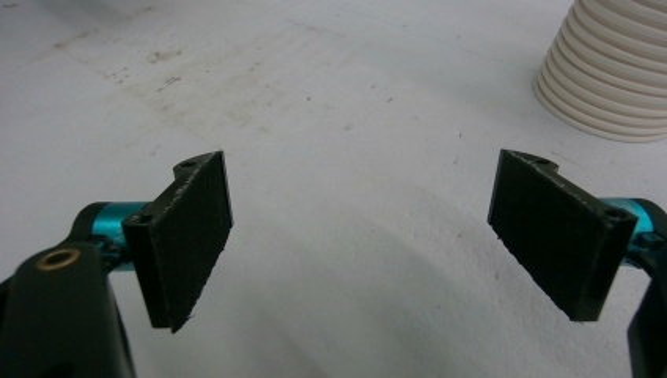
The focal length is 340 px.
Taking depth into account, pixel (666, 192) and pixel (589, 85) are 0.057 m apart.
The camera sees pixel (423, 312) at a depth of 0.114 m.
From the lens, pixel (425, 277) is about 0.122 m away.
